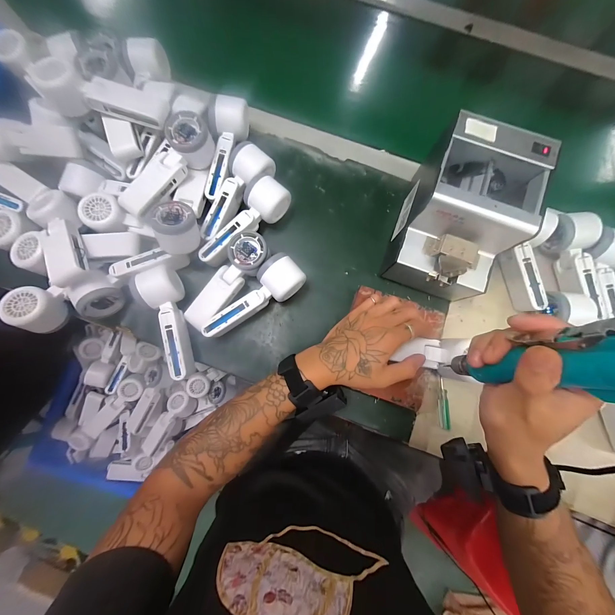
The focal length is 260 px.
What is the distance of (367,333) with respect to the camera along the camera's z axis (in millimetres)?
317

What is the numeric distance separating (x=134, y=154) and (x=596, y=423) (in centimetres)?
80.4

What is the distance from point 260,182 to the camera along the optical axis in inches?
15.21

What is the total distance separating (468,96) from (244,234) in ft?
2.68

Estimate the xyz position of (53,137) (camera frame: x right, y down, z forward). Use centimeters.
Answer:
(-35.7, -24.0, 37.0)

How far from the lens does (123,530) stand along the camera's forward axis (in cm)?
25.0

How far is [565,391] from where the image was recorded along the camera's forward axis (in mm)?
200

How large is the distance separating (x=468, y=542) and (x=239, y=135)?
0.97 m

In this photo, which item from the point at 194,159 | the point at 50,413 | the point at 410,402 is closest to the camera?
the point at 410,402

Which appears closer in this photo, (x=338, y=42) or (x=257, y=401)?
(x=257, y=401)

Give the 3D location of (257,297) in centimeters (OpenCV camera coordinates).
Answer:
(-7.2, -1.4, 37.6)

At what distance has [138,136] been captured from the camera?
1.310ft

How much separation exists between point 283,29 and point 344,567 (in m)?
1.01

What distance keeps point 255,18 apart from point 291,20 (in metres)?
0.09

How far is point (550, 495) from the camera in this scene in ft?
0.79

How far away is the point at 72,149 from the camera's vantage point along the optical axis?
0.38 m

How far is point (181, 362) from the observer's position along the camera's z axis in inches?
14.22

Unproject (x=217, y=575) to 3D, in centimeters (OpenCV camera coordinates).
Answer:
(-8.1, 24.1, 23.7)

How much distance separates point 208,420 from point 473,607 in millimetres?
1336

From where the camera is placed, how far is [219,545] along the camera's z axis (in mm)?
276

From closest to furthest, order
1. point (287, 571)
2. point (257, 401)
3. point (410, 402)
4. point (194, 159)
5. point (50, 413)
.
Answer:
point (287, 571) < point (257, 401) < point (410, 402) < point (194, 159) < point (50, 413)

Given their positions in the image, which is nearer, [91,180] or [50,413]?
[91,180]

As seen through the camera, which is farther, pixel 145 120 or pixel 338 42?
pixel 338 42
